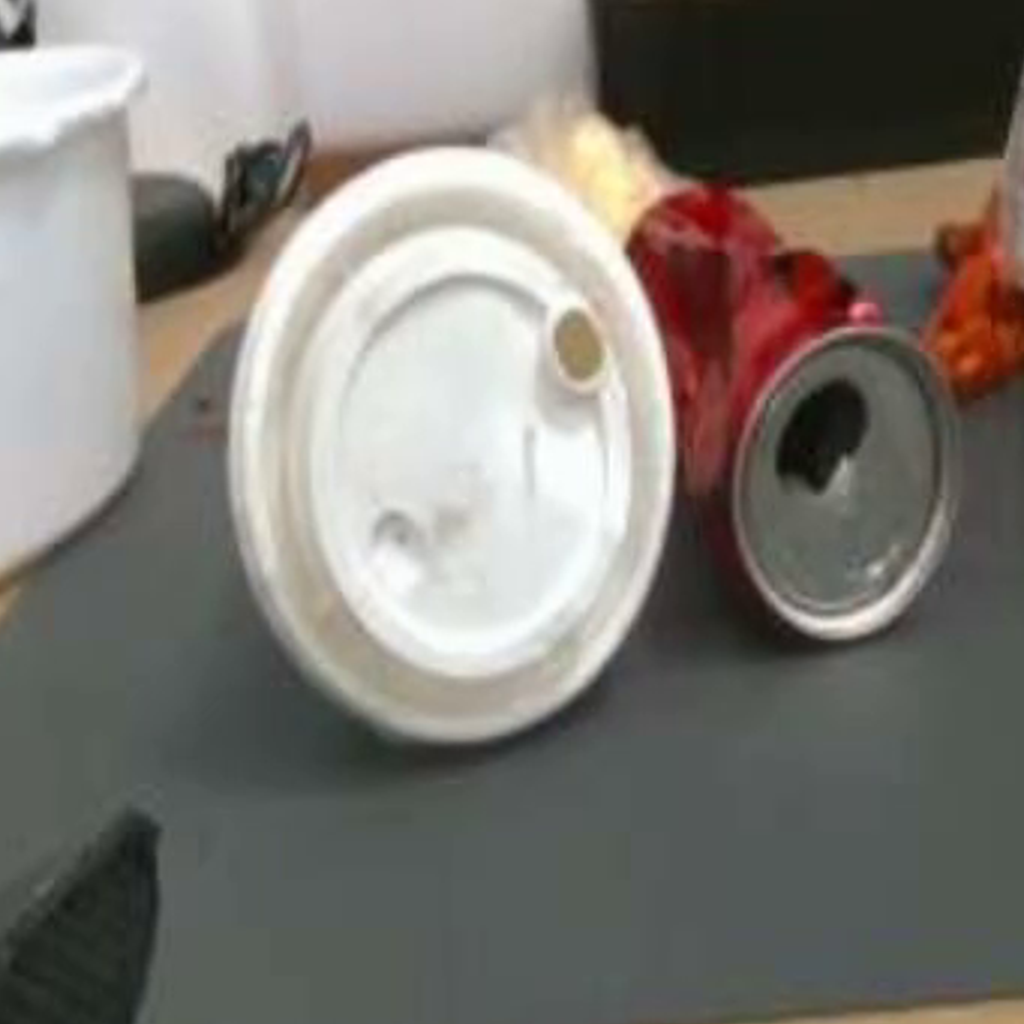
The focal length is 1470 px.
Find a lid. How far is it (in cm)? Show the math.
Pixel: (454, 382)
Edges: (229, 445), (671, 445)
Apparent size = 671 - 229 = 442 px
Physical size ≈ 8.7 cm
Distance = focal length * physical size / apparent size = 1470 * 8.7 / 442 = 28.9 cm
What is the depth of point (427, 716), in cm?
29.1
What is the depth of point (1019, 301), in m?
0.459
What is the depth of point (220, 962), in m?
0.254
